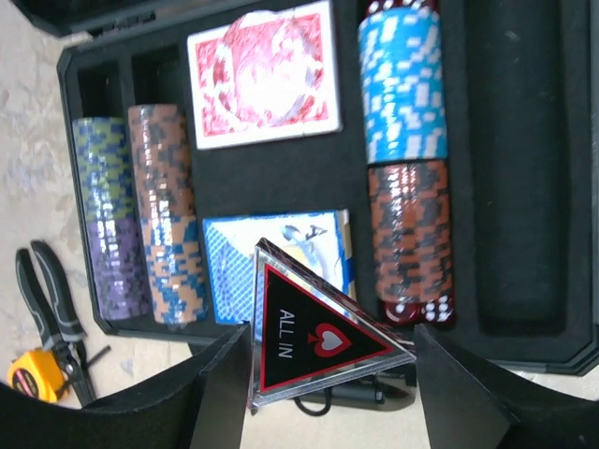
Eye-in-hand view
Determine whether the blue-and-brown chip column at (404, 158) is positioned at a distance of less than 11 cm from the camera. no
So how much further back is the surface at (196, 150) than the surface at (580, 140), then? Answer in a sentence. From the viewpoint, the surface at (196, 150) is farther than the surface at (580, 140) by approximately 9.0 cm.
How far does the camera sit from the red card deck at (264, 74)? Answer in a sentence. Looking through the camera, the red card deck at (264, 74) is about 21.9 cm away.
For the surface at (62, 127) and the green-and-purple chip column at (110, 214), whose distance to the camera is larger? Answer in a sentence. For the surface at (62, 127) versus the green-and-purple chip column at (110, 214), the deeper object is the surface at (62, 127).
